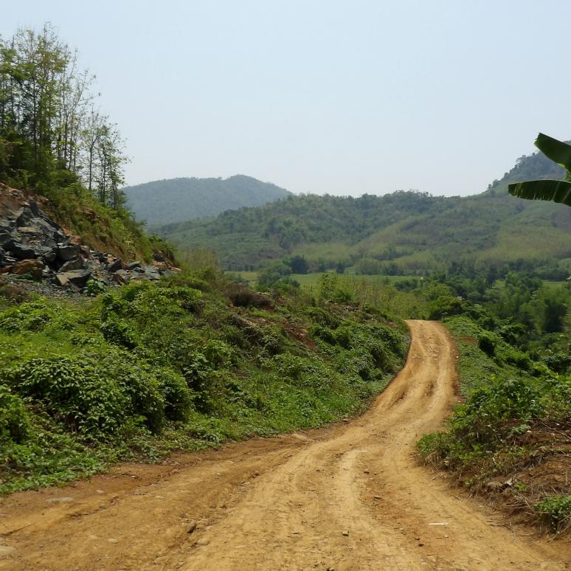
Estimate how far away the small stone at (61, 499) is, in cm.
710.5
